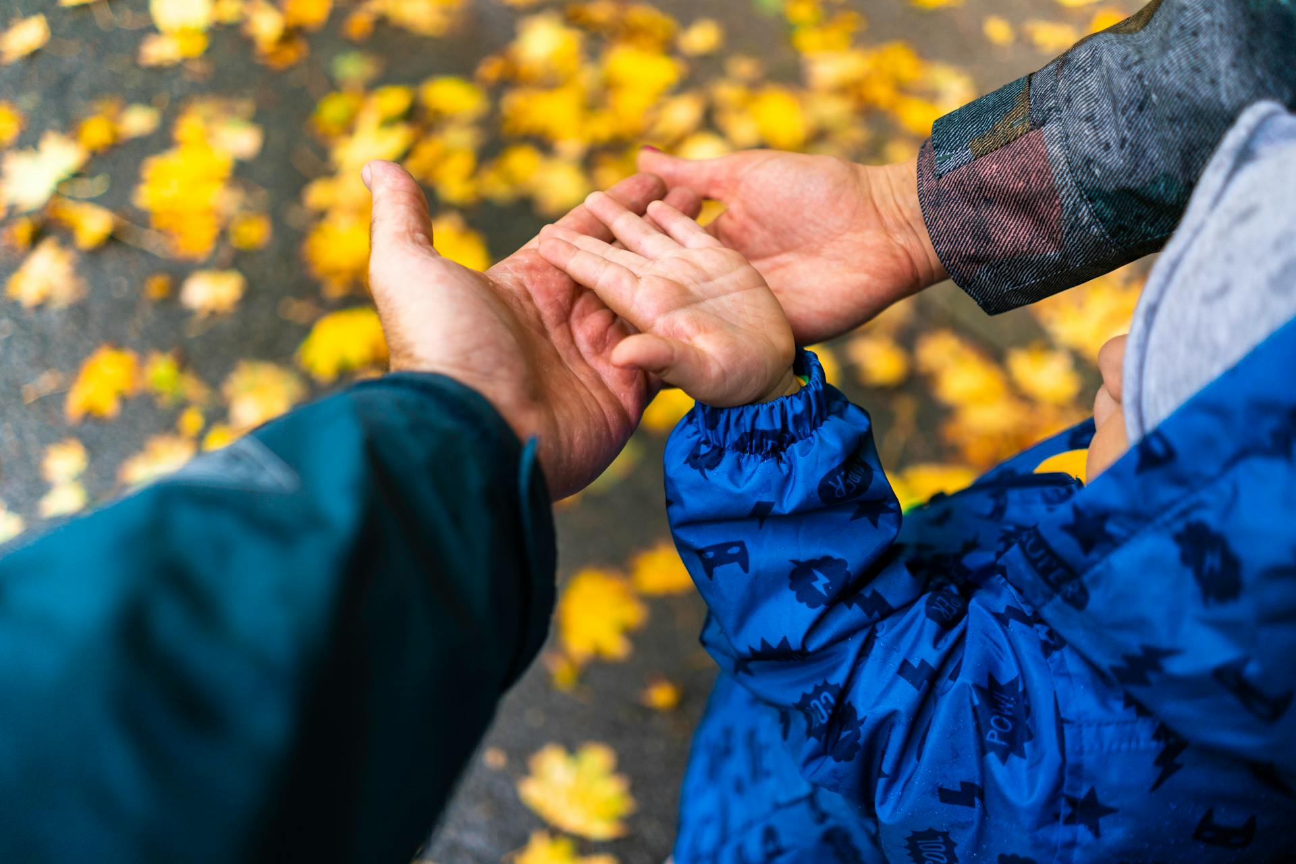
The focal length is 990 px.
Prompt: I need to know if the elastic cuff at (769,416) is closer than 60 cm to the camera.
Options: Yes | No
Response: Yes

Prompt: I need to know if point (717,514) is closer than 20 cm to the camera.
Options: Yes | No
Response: No

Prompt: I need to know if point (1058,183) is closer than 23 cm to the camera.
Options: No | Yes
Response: No

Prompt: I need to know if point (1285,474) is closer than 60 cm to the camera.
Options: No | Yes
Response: Yes

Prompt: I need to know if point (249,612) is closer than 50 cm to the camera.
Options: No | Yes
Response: Yes

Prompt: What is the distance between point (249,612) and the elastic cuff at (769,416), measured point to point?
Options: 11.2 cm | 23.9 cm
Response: 23.9 cm

